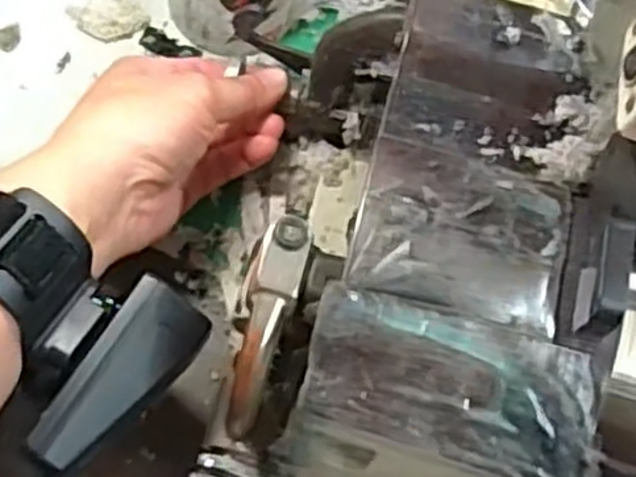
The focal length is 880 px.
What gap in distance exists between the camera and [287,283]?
0.855ft

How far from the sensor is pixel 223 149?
381 millimetres

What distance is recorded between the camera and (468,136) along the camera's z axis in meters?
0.277

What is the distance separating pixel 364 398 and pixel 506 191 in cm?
7.4

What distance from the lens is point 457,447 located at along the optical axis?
254mm

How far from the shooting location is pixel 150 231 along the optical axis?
330 mm

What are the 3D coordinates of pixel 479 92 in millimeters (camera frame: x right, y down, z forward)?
(52, -48, 283)

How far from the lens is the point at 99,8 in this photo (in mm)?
429

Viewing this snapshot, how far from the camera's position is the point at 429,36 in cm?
28.4

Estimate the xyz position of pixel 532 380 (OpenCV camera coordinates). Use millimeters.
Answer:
(57, 37, 249)

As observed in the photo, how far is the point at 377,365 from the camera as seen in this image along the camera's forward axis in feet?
0.824

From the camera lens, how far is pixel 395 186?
0.853ft

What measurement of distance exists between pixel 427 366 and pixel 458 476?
34 mm

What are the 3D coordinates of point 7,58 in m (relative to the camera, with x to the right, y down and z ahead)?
(-0.155, -0.090, 0.417)

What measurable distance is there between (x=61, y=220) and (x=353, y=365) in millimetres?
108
